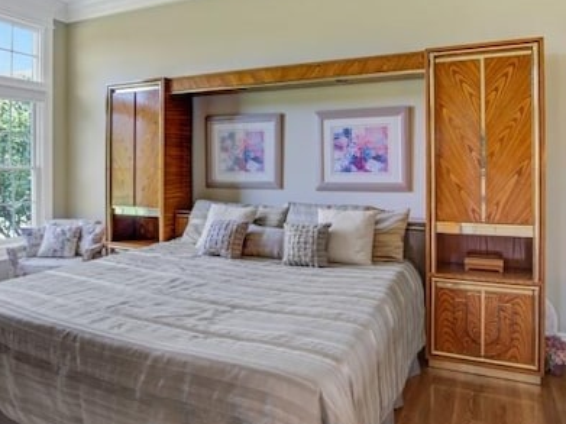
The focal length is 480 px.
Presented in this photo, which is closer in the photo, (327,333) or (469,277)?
(327,333)

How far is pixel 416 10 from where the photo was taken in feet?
12.2

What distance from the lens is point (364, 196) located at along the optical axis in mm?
4010

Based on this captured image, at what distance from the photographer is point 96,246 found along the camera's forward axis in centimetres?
461

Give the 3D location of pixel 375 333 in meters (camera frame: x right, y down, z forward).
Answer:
(0.41, 0.54, 2.27)

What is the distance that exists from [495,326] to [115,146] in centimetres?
357

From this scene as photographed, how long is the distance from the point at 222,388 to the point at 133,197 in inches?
126

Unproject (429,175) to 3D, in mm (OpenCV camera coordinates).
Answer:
(983, -254, 3380)

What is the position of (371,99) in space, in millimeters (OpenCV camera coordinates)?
(705, -919, 3931)

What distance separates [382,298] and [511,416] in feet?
3.26

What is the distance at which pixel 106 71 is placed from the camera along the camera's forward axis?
5015 millimetres

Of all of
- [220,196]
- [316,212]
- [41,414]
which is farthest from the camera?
[220,196]

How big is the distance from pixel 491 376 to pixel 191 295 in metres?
2.05

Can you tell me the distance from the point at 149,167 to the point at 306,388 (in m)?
3.24

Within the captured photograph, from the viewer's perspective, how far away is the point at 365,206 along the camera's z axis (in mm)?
3948

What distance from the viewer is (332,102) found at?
4053mm

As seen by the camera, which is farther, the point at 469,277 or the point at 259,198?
the point at 259,198

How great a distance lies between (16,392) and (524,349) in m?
2.89

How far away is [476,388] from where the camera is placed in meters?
3.18

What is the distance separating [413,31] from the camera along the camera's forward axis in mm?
3730

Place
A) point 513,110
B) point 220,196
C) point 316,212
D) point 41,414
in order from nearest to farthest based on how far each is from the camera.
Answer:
point 41,414, point 513,110, point 316,212, point 220,196

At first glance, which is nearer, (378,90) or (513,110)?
(513,110)

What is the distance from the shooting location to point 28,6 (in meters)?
4.67
